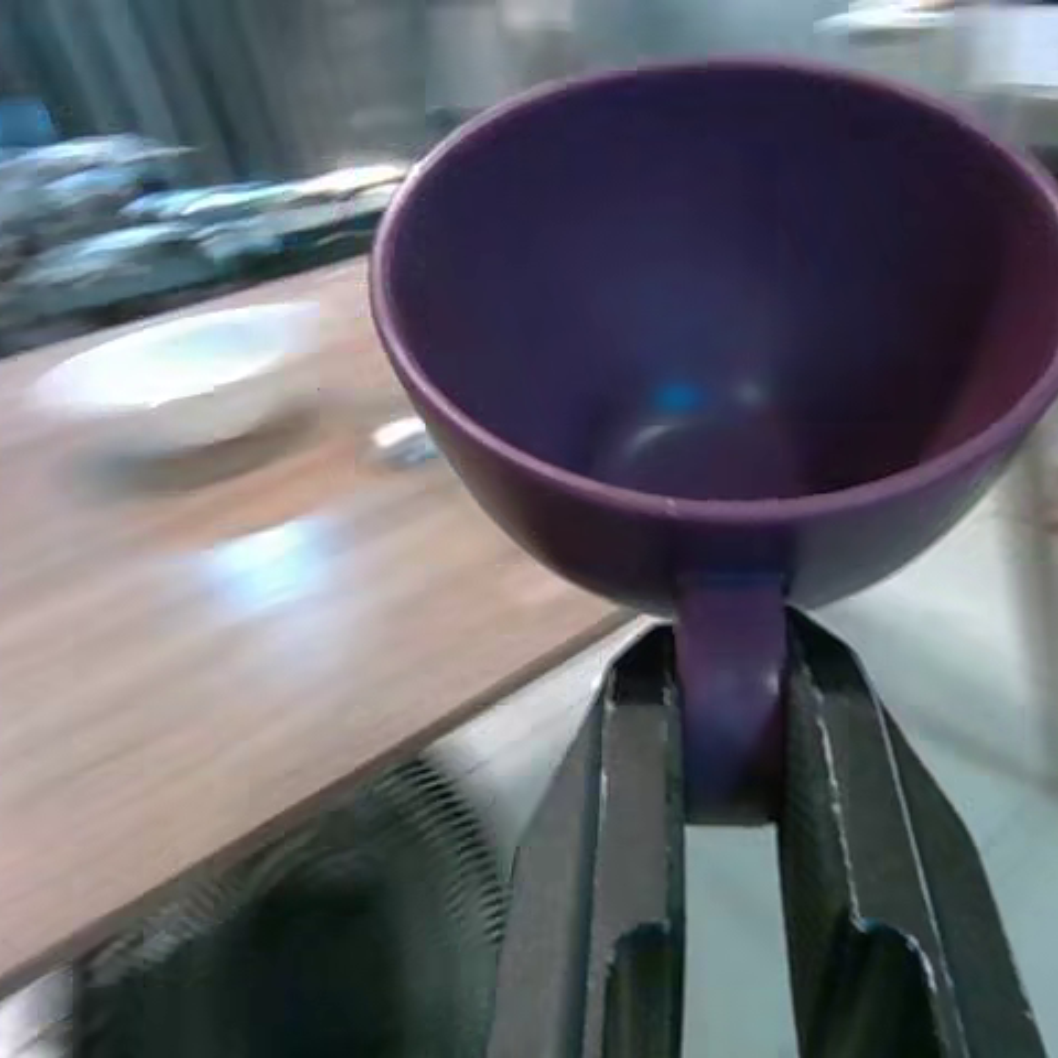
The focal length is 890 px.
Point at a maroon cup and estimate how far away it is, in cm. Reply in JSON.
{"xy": [728, 325], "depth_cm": 16.4}
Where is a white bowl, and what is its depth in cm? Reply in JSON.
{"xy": [155, 373], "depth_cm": 57.3}
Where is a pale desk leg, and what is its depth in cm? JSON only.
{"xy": [1050, 616], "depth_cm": 90.4}
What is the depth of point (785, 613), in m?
0.09
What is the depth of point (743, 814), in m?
0.09
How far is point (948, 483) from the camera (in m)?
0.09
